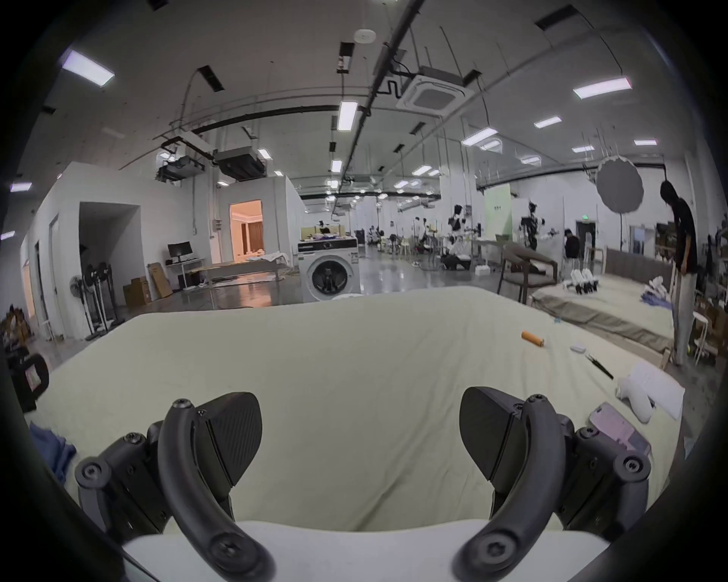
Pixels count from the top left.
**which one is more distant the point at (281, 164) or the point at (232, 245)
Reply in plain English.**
The more distant is the point at (281, 164).

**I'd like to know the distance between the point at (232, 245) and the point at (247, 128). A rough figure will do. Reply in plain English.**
Approximately 4.3 m.

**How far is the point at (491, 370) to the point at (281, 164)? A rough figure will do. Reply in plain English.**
They're about 10.0 m apart.

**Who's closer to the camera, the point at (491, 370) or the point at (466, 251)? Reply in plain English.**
The point at (491, 370) is closest.

